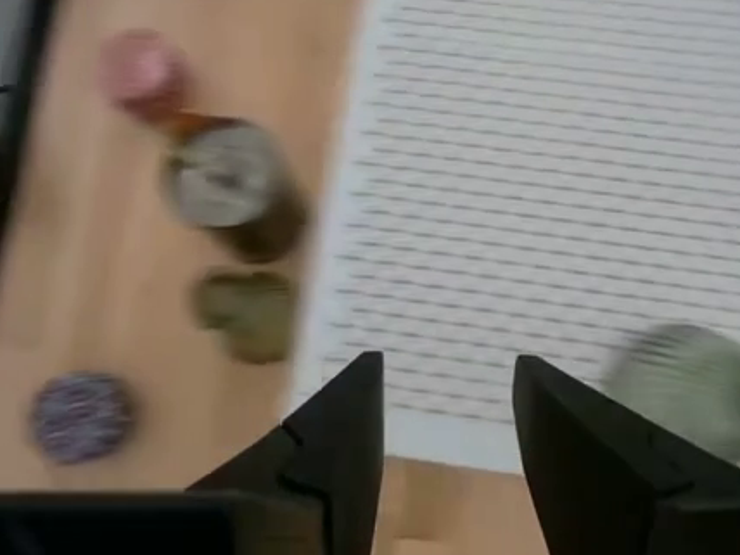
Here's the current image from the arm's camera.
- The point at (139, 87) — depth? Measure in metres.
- about 0.434 metres
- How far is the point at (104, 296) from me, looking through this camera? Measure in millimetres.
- about 444 millimetres
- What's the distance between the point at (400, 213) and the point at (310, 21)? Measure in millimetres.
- about 281 millimetres
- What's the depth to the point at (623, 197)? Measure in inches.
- about 10.4 inches
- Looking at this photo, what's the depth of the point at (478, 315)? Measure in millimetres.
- about 258 millimetres
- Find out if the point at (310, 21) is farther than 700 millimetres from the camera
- no
